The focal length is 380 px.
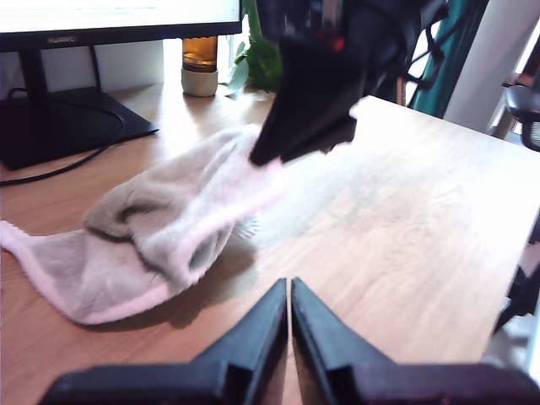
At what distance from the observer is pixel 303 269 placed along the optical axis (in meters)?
0.331

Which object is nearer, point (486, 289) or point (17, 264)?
point (17, 264)

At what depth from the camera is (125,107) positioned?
21.49 inches

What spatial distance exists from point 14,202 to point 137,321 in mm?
191

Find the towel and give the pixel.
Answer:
(161,229)

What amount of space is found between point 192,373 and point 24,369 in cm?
23.1

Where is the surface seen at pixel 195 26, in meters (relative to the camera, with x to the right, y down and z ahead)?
(-0.110, -0.246, 0.523)

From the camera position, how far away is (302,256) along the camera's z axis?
1.133ft

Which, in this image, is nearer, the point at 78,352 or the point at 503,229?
the point at 78,352

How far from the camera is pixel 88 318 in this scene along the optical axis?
25.6 cm

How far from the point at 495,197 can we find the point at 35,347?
0.502 meters

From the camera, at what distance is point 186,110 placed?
0.585 m

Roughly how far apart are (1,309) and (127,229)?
97mm

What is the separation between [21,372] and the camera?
8.90 inches

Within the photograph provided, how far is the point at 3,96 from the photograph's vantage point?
50.2 centimetres

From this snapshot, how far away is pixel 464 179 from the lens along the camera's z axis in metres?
0.516

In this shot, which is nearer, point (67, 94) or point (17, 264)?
point (17, 264)

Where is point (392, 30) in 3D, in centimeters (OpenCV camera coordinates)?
(7.7, -11.7, 25.4)
